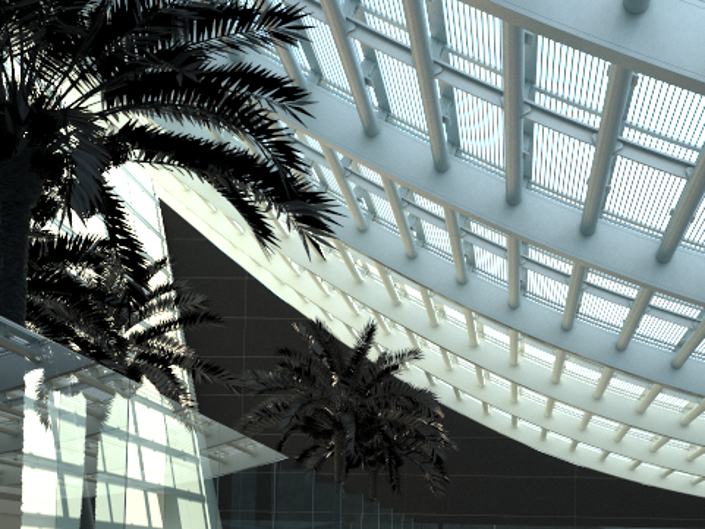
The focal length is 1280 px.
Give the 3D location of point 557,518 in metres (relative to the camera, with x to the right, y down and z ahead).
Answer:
(6.35, 7.76, 38.72)

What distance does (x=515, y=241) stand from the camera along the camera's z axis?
17175mm

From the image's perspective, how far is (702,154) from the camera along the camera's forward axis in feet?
38.0

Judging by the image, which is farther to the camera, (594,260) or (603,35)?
(594,260)

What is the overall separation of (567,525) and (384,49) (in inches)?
1109

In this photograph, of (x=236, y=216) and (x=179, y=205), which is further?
(x=179, y=205)

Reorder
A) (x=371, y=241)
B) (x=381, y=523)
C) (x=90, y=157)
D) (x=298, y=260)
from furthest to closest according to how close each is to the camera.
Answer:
(x=298, y=260) > (x=381, y=523) > (x=371, y=241) > (x=90, y=157)

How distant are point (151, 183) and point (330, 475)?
10896 mm

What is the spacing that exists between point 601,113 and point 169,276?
30852mm

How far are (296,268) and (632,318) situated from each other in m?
16.6

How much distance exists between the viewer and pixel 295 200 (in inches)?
395

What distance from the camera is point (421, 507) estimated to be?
3932 centimetres

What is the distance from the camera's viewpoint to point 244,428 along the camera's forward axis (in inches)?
1122

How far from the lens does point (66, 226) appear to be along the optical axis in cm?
3167

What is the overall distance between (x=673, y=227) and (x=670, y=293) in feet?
5.24

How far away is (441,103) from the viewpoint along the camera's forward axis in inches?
567

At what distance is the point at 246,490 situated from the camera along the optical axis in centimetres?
1323

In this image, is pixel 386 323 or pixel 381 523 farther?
pixel 386 323

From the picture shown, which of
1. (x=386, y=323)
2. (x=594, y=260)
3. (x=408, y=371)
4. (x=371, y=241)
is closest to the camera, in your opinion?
(x=594, y=260)

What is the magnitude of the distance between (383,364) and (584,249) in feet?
44.6

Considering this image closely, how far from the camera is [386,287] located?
2631 cm

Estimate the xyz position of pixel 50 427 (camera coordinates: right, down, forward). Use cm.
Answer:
(-182, 98, 777)

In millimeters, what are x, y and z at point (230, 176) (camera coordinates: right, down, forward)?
(-922, -646, 10118)
